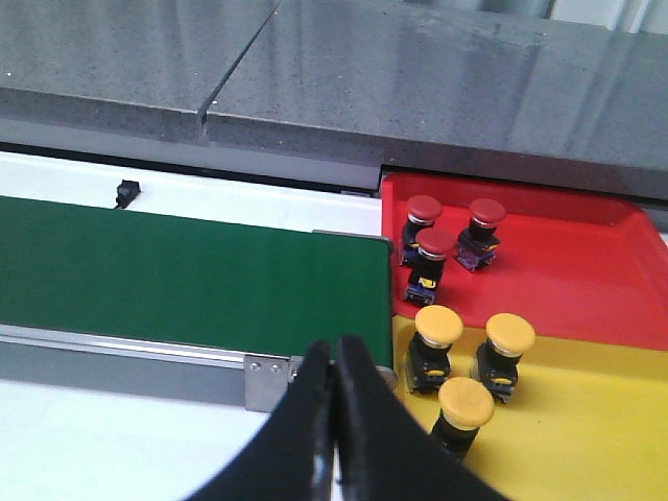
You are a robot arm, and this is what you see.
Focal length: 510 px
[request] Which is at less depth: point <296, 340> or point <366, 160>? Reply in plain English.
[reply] It's point <296, 340>.
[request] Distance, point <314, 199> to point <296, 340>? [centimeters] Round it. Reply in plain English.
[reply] Approximately 30 cm.
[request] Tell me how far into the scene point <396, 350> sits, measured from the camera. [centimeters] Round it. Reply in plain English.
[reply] The camera is 46 cm from point <396, 350>.
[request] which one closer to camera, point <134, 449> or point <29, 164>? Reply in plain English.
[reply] Point <134, 449> is nearer.
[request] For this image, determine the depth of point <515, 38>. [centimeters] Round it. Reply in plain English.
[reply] Around 95 cm.
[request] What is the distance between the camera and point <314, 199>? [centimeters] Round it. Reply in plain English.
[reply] Around 66 cm.
